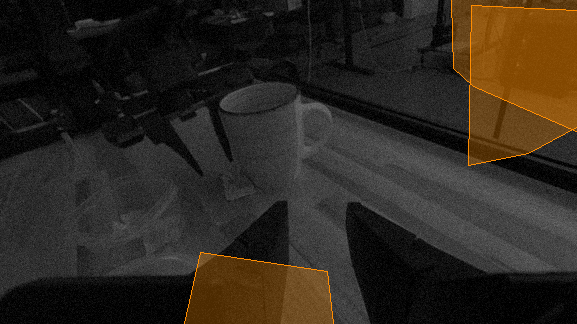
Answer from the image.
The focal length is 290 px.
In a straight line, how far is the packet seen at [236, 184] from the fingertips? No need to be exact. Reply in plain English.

The gap is 257 mm.

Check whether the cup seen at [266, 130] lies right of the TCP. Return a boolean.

False

